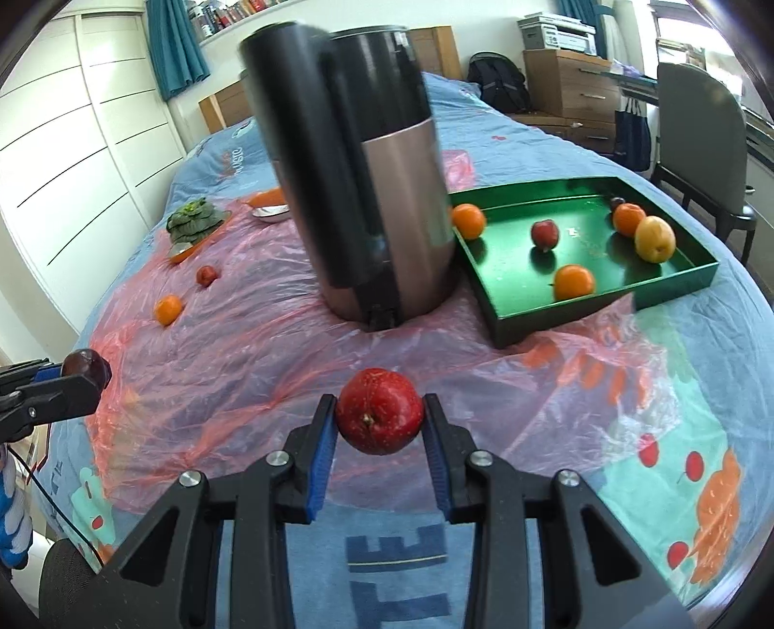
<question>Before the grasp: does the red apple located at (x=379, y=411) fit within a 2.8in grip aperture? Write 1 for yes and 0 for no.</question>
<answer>1</answer>
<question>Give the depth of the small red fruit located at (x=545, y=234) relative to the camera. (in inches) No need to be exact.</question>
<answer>10in</answer>
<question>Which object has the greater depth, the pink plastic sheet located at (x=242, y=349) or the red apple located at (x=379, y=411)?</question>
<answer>the pink plastic sheet</answer>
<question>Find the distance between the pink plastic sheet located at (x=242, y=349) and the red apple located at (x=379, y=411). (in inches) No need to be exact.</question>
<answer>9in</answer>
